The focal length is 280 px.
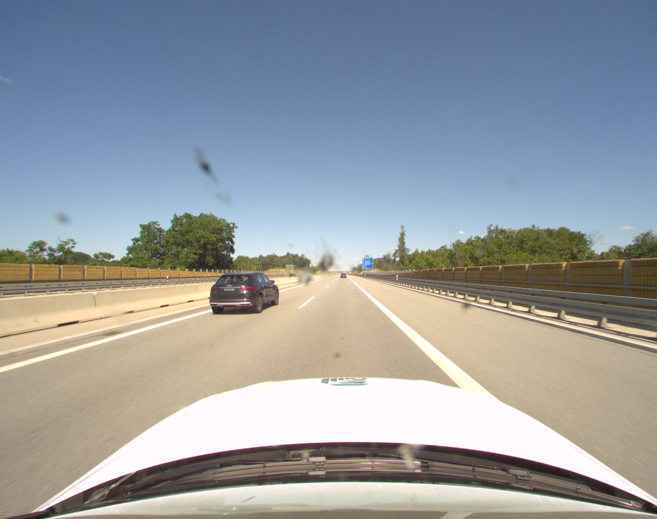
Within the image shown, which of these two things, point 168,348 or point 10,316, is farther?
point 10,316

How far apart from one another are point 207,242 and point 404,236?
42035 millimetres

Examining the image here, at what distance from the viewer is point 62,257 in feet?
128

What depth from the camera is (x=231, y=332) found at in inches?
288

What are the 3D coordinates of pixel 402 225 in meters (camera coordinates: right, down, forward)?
(17.56, -7.78, 65.45)

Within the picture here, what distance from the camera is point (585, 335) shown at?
6.15 m

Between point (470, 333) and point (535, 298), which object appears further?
point (535, 298)

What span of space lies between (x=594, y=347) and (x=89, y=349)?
10046mm

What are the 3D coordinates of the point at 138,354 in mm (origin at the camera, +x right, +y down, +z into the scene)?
(-3547, 1770, 5390)

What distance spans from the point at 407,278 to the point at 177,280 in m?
27.9

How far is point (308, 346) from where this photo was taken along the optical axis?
229 inches

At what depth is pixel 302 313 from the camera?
35.0 ft

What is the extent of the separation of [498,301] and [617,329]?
20.4 ft

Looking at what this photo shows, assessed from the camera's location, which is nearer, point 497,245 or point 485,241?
point 497,245

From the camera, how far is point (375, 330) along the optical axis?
7.25m

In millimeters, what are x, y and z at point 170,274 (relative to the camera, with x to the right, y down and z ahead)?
(-20142, 1984, 37172)

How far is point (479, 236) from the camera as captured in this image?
70.4 metres

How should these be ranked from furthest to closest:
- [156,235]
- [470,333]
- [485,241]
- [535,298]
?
[485,241] → [156,235] → [535,298] → [470,333]

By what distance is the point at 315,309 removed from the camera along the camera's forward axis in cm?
1141

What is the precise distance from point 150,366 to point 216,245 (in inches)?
2223

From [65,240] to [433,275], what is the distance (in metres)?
46.1

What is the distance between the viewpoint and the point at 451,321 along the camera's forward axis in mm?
8214

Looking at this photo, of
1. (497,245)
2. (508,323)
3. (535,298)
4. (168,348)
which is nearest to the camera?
(168,348)
